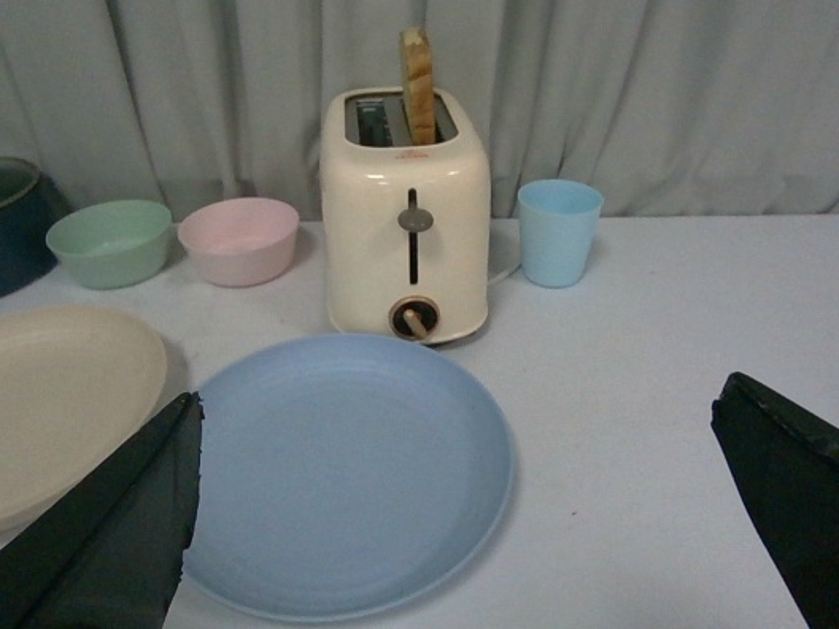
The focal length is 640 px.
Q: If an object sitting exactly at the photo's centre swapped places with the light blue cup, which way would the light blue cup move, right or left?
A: left
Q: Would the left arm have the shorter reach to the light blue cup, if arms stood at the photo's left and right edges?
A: no
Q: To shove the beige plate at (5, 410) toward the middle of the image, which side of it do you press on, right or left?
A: left
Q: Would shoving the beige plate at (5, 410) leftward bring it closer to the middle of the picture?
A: no
